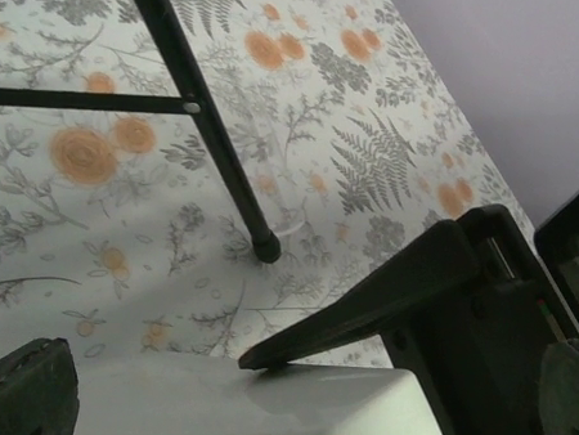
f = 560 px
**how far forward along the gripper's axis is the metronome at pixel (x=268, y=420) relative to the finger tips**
Around 0.6 in

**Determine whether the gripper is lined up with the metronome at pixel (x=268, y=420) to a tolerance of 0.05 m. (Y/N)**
Y

